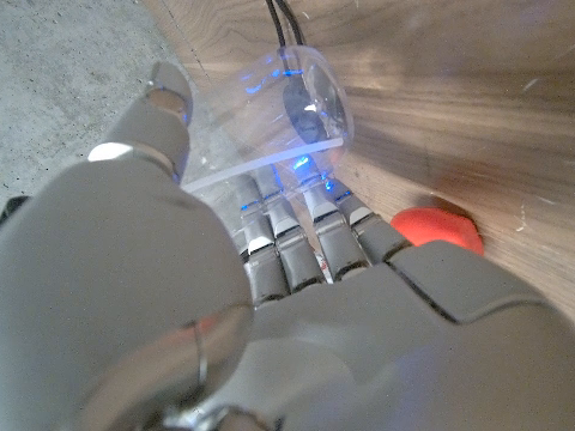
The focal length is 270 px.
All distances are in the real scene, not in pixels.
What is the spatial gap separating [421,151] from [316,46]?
10.3cm

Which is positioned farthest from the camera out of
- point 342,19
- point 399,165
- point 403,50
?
point 399,165

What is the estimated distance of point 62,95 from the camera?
682 mm

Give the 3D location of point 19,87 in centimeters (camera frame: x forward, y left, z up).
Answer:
(64.8, 59.9, 26.3)

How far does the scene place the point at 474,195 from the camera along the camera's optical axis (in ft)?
0.502

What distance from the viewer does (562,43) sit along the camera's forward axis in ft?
0.275

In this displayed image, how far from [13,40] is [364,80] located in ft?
2.683

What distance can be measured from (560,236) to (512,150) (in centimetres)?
4.7

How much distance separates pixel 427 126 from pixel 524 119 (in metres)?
0.051

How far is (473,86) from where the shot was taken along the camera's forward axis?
117 millimetres

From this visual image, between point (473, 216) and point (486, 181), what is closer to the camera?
point (486, 181)

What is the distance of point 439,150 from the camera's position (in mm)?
156

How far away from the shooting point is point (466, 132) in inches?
5.22

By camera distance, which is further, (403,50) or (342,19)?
(342,19)

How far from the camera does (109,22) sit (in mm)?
674

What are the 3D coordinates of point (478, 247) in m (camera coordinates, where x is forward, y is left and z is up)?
(0.162, -0.121, -0.018)

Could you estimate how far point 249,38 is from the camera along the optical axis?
0.287 m

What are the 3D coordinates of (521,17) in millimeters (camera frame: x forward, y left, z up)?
(89, -81, 63)

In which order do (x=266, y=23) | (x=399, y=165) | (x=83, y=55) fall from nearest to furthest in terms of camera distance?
1. (x=399, y=165)
2. (x=266, y=23)
3. (x=83, y=55)

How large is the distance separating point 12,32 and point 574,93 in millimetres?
917

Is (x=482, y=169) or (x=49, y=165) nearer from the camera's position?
(x=482, y=169)

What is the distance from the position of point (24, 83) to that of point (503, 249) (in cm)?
92.1

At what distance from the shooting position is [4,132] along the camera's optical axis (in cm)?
66.1
